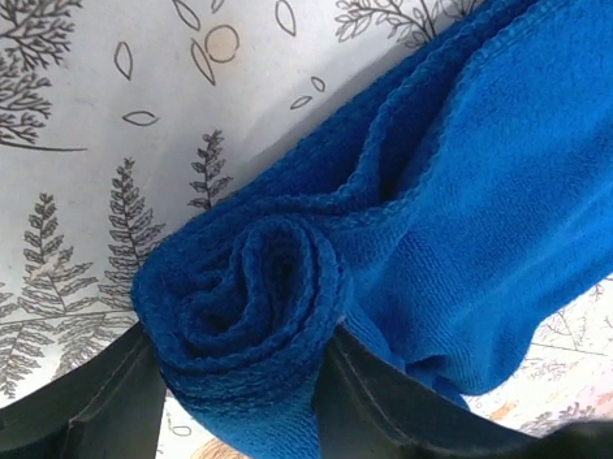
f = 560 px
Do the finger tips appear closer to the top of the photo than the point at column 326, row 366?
Yes.

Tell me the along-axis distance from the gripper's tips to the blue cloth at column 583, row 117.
4.2 centimetres.

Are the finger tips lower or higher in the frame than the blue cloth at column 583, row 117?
Lower.

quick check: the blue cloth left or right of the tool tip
Right.

